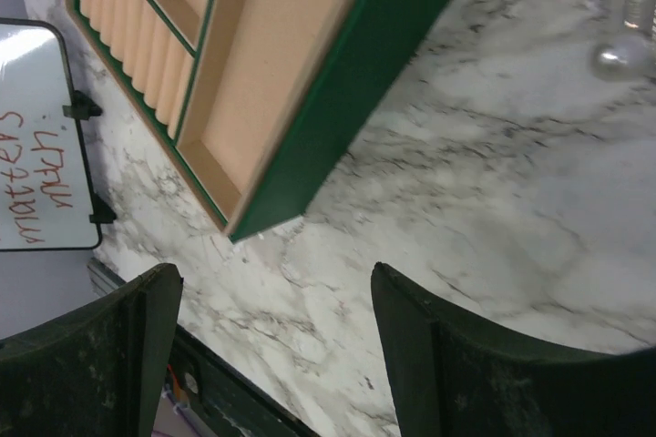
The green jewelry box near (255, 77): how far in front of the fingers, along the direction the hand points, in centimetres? 10.0
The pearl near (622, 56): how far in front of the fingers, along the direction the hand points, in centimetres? 4.2
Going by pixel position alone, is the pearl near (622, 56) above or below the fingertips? above
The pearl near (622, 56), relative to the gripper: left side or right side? right
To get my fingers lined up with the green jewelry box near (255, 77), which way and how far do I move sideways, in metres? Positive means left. 0.011
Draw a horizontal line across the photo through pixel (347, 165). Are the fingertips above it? no
